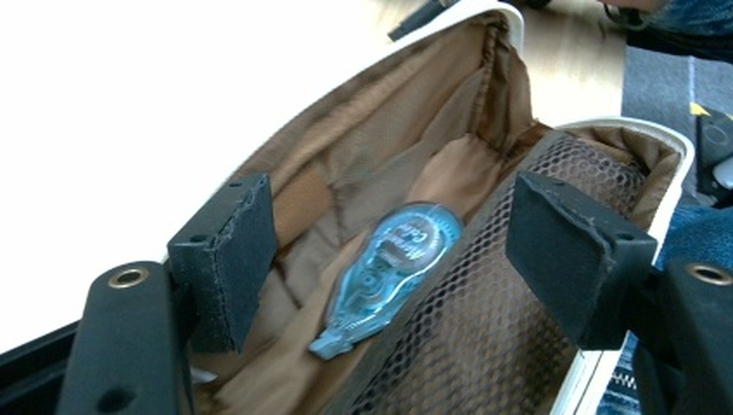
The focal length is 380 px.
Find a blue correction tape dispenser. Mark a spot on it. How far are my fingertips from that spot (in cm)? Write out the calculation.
Where the fingertips would meet: pixel (400, 214), depth ≈ 11.2 cm
Blue correction tape dispenser: pixel (389, 267), depth ≈ 18.4 cm
Ahead = object depth - fingertip depth = 18.4 - 11.2 = 7.2 cm
Right of the fingertips ≈ 0.1 cm
Down from the fingertips ≈ 2.7 cm
Total distance = sqrt(ahead^2 + right^2 + down^2) = sqrt(7.2^2 + 0.1^2 + 2.7^2) = 7.7 cm
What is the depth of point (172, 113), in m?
0.24
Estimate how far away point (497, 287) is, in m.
0.14
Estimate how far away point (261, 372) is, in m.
0.17
